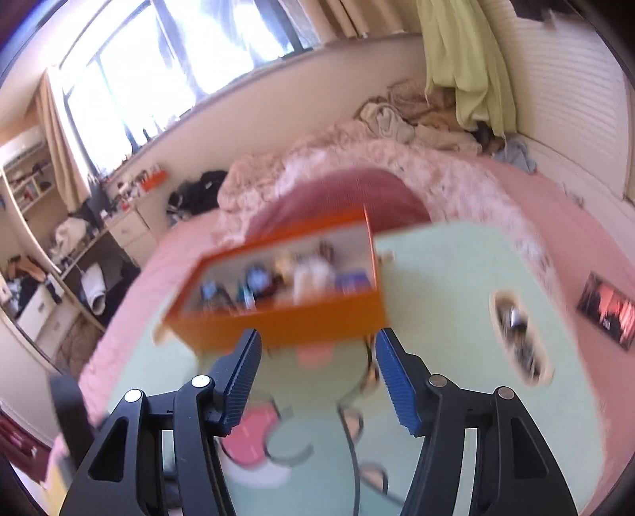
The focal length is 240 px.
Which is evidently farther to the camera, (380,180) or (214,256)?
(380,180)

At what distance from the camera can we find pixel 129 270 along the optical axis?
4.556 ft

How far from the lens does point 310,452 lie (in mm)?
154

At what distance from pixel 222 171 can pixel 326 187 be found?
1.143 meters

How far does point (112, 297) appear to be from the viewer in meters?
1.247

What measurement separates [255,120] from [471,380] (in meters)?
1.435

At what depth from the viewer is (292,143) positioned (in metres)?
1.219

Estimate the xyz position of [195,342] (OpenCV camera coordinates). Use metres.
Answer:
(-0.146, 0.086, 0.262)

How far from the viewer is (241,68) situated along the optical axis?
1025 mm

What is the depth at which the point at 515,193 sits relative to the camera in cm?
51.8

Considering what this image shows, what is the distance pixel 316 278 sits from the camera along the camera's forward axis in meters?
0.236

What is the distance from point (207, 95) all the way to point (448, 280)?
5.144ft

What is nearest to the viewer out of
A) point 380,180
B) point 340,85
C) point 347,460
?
point 347,460

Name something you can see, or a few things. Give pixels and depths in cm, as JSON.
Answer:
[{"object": "table", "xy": [437, 278], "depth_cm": 24.9}, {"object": "orange box", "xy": [286, 318], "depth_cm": 21.2}]

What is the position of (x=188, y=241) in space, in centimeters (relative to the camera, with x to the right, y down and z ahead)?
(-61.0, -14.0, 104.9)

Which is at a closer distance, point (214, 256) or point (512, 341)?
point (512, 341)

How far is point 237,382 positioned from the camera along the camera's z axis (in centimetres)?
7.7

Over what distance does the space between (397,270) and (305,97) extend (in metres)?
1.215
